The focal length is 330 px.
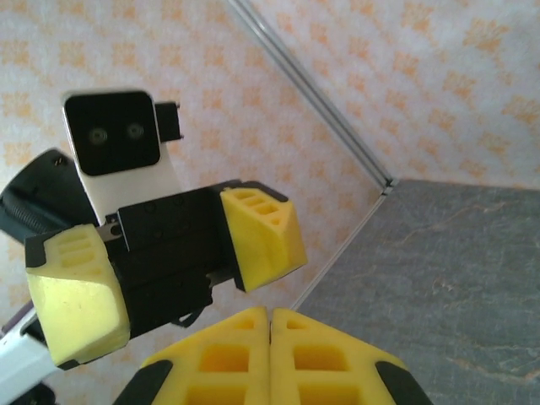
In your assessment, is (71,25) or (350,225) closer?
(71,25)

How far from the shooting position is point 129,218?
172 millimetres

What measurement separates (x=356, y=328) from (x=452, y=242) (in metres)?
0.23

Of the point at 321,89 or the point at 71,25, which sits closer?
the point at 71,25

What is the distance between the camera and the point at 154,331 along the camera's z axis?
76.4 centimetres

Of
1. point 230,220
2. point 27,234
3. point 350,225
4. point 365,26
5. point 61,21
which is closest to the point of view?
point 230,220

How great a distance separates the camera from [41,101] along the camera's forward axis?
638 mm

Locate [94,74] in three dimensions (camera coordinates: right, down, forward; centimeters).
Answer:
(-36.1, -25.3, 66.2)

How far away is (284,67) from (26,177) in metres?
0.66

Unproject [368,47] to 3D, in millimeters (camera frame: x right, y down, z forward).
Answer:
(168, -269, 580)

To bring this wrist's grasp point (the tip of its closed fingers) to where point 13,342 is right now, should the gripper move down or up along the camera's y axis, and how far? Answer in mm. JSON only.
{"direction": "down", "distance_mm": 83}

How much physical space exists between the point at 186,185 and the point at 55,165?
1.714ft

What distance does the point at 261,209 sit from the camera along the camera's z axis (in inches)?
6.42

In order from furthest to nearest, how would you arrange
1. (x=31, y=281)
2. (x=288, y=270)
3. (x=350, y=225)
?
(x=350, y=225), (x=288, y=270), (x=31, y=281)

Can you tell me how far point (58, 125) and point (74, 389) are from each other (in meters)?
0.57

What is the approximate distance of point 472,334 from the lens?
459mm

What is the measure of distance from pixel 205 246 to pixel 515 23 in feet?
1.44

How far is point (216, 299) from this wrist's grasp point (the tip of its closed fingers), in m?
0.76

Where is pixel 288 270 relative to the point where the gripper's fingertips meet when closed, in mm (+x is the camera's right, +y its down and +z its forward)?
(6, -6, 45)

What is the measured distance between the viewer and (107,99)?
16.4 cm

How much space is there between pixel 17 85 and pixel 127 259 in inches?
25.87

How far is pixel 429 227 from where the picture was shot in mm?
658

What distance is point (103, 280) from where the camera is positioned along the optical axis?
106 mm

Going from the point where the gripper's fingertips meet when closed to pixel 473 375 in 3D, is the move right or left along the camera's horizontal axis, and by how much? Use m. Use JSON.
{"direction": "right", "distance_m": 0.259}

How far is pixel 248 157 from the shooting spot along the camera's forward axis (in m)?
0.79

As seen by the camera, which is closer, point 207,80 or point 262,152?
point 207,80

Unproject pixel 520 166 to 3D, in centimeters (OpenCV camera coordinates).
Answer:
(41.1, -5.5, 54.4)
